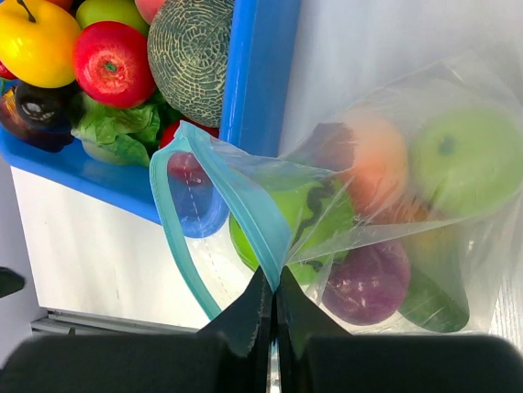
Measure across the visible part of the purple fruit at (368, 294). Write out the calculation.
True size ≈ 6.0 cm
Edges: (357, 248), (375, 323)
Size in pixels = sqrt((375 - 357)^2 + (323 - 248)^2) = 77 px
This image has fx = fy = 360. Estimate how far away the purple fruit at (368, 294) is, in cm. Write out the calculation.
Depth = focal length * true size / size in pixels = 360 * 6.0 / 77 = 28.1 cm
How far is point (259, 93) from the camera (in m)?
0.300
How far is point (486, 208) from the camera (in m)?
0.291
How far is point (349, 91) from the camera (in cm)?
35.0
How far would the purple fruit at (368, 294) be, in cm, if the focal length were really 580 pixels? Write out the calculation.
Depth = focal length * true size / size in pixels = 580 * 6.0 / 77 = 45.2 cm
